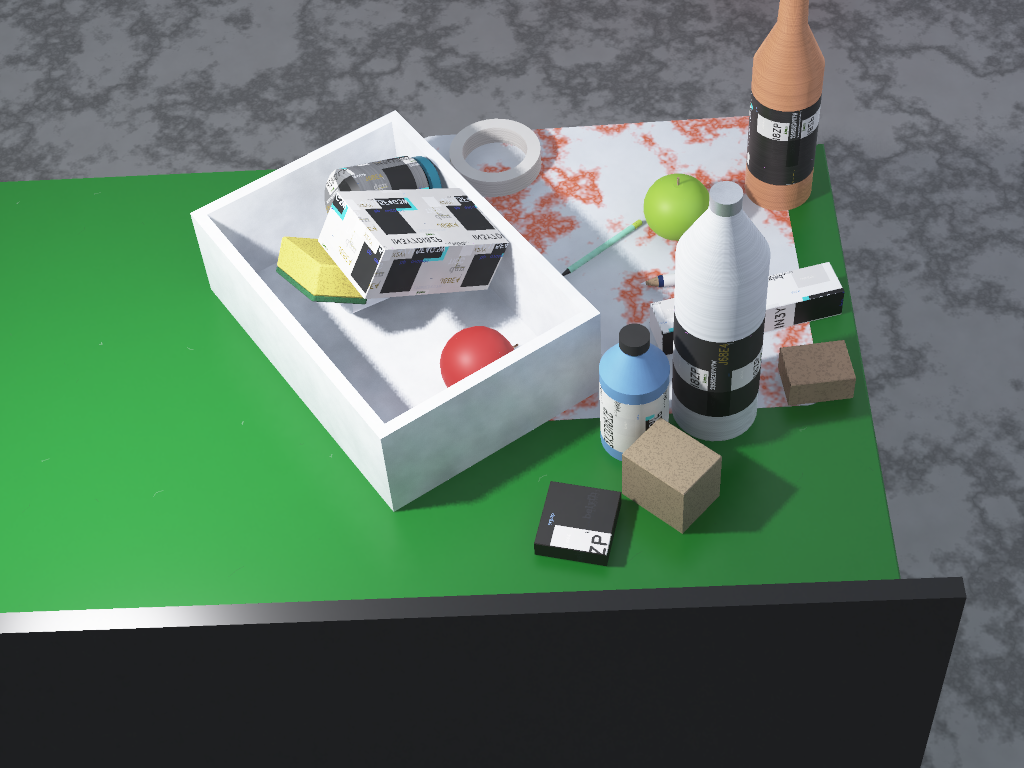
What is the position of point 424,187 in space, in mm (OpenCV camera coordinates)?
(-93, -209, 1878)

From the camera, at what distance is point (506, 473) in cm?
179.0

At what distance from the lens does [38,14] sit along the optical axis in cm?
337.3

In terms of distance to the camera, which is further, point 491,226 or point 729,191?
point 491,226

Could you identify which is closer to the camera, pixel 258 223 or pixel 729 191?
pixel 729 191

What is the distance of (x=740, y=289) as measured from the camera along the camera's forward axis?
5.335 feet

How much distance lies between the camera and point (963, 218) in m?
2.91

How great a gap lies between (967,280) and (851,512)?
3.900 ft

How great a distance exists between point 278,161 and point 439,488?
1.43 m

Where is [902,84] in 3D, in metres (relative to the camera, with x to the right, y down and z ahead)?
(0.690, -0.529, 3.120)

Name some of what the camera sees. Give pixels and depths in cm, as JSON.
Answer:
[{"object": "bottle", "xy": [719, 319], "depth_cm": 165.6}]

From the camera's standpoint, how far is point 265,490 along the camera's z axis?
179.3 cm

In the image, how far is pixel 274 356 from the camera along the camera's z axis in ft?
6.15

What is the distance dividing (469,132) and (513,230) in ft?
0.92

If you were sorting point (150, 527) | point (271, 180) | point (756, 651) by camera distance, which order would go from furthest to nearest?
point (271, 180)
point (150, 527)
point (756, 651)

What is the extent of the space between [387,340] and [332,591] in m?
0.32

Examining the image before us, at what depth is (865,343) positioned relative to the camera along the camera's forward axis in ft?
9.02

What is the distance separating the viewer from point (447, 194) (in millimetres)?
1859
